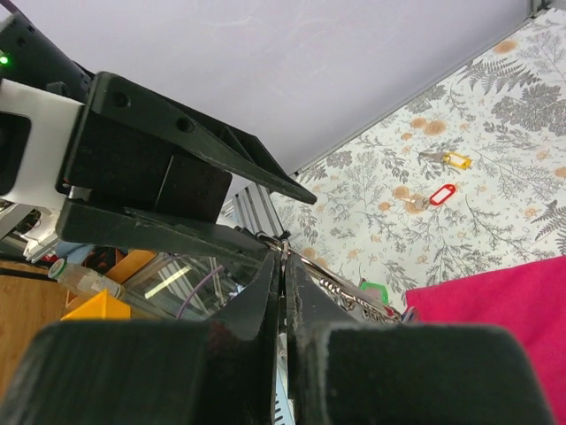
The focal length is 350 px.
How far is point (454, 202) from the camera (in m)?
0.56
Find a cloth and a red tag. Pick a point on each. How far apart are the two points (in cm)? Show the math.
Cloth: pixel (522, 298), depth ≈ 41.8 cm
Red tag: pixel (447, 190), depth ≈ 57.4 cm
Difference in the image plane ≈ 14.5 cm
Depth difference = 57.4 - 41.8 = 15.6 cm
Total distance = √(difference in the image plane² + depth difference²) = √(14.5² + 15.6²) = 21.3 cm
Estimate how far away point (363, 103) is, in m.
0.80
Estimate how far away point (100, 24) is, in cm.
57.0
